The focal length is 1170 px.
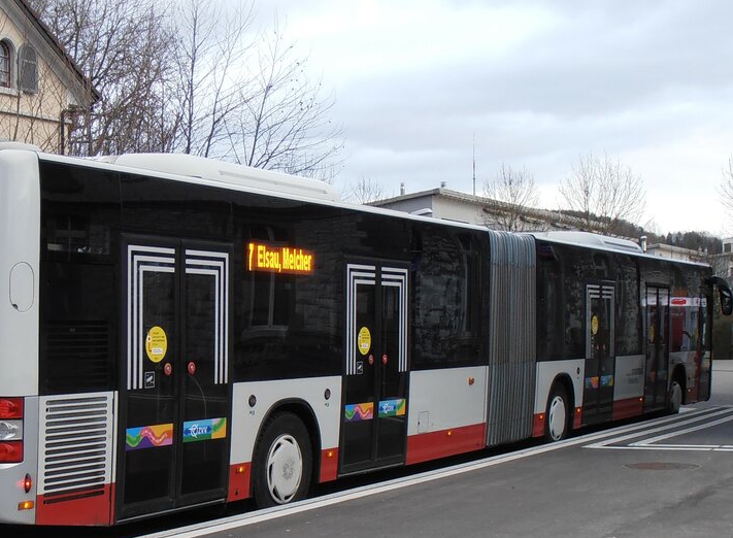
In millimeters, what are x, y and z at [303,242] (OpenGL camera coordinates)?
(-601, 250, -11125)

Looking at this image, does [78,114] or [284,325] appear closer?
[284,325]

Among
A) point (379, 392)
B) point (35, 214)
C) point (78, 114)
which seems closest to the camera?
point (35, 214)

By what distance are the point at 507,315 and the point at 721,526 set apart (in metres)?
6.16

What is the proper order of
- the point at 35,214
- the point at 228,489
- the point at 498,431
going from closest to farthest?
the point at 35,214, the point at 228,489, the point at 498,431

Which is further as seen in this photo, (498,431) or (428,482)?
(498,431)

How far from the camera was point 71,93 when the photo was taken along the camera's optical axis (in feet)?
92.4

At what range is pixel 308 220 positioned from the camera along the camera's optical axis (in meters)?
11.2

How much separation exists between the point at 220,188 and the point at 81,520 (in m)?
3.10

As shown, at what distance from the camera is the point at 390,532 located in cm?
946

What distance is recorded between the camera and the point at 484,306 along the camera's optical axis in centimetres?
1503

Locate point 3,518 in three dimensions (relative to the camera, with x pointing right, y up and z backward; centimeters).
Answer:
(-244, -168, -770)

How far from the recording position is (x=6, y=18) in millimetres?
29427

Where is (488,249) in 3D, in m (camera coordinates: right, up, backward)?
(1.57, 0.24, -15.26)

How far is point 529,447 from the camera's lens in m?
16.7

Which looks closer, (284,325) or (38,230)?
(38,230)

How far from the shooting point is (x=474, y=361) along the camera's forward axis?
14.7 m

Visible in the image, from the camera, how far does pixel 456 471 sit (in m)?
13.7

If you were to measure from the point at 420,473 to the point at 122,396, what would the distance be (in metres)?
5.97

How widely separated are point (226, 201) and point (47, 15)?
19803mm

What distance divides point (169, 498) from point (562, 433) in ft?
31.7

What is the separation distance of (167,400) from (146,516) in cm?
96

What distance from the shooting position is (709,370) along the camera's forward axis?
2480 centimetres
